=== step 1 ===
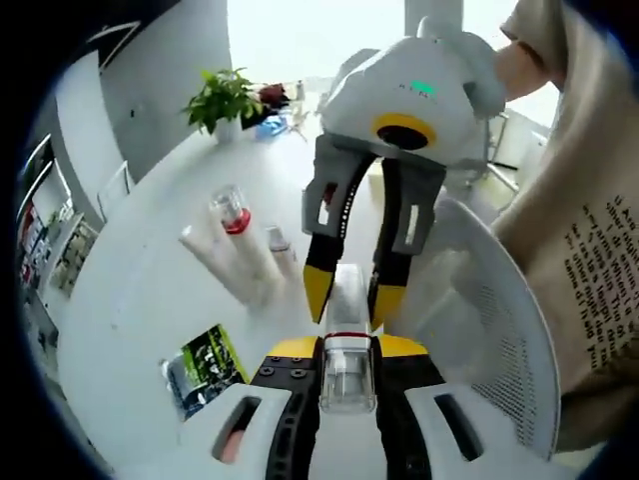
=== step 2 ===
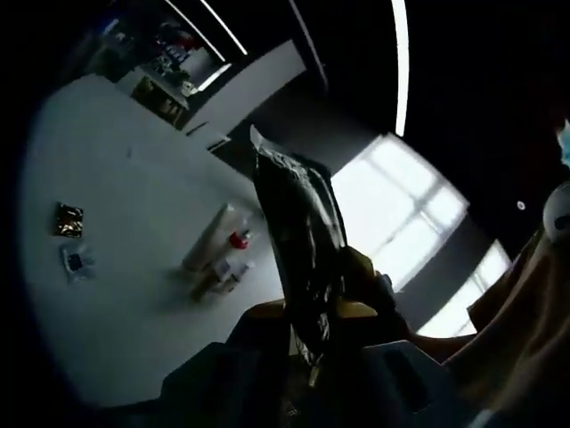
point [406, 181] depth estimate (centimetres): 233.0
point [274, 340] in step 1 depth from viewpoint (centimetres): 26.9
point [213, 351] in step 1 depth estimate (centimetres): 24.9
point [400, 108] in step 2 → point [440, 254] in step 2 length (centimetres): 192.7
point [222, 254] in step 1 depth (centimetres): 20.7
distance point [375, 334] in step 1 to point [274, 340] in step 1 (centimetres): 14.4
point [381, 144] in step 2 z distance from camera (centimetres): 252.6
